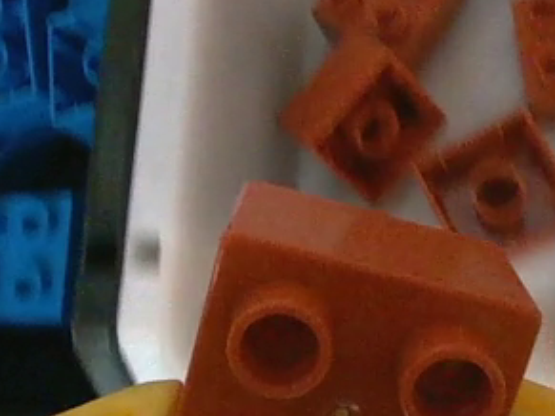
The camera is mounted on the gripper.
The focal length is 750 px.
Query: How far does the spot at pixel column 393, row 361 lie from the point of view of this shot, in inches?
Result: 3.0 in
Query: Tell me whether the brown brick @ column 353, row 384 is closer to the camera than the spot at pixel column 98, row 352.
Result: yes
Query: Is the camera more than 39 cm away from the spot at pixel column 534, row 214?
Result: no
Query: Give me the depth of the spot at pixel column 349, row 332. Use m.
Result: 0.075 m
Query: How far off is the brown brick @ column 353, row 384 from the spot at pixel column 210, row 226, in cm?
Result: 8.9 cm
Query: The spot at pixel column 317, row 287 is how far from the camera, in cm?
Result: 7.4 cm
